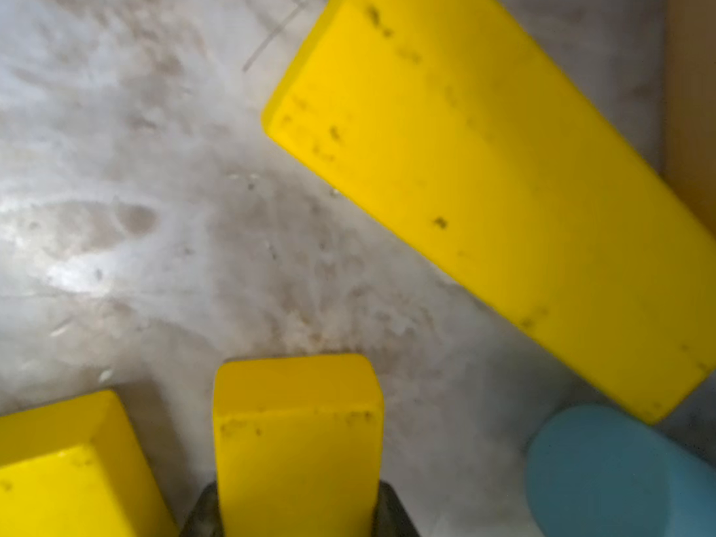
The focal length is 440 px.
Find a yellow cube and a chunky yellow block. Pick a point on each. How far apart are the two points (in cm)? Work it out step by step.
Yellow cube: pixel (297, 410), depth ~ 7.4 cm
Chunky yellow block: pixel (423, 104), depth ~ 5.8 cm
Gap in the image plane ~ 4.6 cm
Depth gap = 7.4 - 5.8 = 1.6 cm
Distance = sqrt(gap in the image plane**2 + depth gap**2) = sqrt(4.6**2 + 1.6**2) = 4.9 cm
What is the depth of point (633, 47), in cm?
7.3
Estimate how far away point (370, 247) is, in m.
0.080
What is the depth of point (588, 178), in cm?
6.5
